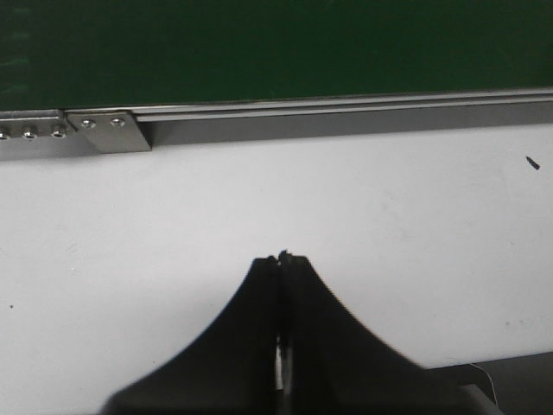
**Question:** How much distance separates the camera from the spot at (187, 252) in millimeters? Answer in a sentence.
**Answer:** Along the camera's viewing axis, the spot at (187, 252) is 292 millimetres out.

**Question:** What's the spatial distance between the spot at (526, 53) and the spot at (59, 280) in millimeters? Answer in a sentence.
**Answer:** As the crow flies, the spot at (526, 53) to the spot at (59, 280) is 331 millimetres.

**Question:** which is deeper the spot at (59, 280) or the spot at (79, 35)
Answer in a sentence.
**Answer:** Of the spot at (59, 280) and the spot at (79, 35), the one farther from the camera is the spot at (59, 280).

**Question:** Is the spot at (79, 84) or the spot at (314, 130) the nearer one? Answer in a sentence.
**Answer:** Measured from the camera, the closer of the spot at (79, 84) and the spot at (314, 130) is the spot at (79, 84).

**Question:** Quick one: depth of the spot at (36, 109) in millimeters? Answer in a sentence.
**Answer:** In camera coordinates, the spot at (36, 109) has a depth of 228 millimetres.

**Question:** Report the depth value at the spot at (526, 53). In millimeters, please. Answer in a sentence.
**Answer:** The photo places the spot at (526, 53) at a depth of 269 millimetres.

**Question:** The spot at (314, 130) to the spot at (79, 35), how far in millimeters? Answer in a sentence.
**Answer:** The 3D distance between the spot at (314, 130) and the spot at (79, 35) comes to 165 millimetres.

